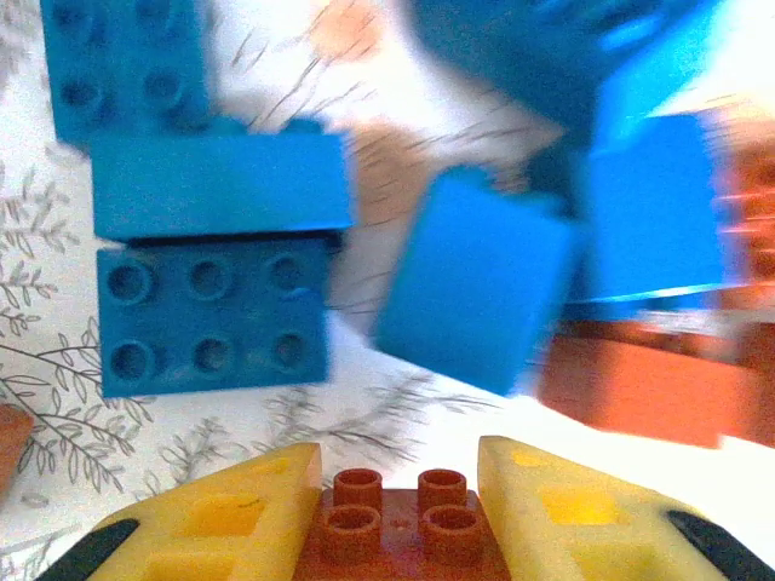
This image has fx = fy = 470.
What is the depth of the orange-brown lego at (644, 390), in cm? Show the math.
Physical size: about 1.8 cm
Opposite edges: (636, 434), (652, 349)
Size in pixels = sqrt((652 - 636)^2 + (434 - 349)^2) = 86 px
Distance = focal length * physical size / size in pixels = 470 * 1.8 / 86 = 9.8 cm
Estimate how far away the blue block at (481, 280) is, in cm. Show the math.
Physical size: about 3.8 cm
Opposite edges: (445, 373), (515, 196)
Size in pixels = sqrt((515 - 445)^2 + (373 - 196)^2) = 190 px
Distance = focal length * physical size / size in pixels = 470 * 3.8 / 190 = 9.4 cm
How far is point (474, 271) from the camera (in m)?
0.09
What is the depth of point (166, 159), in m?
0.09
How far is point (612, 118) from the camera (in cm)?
8.6
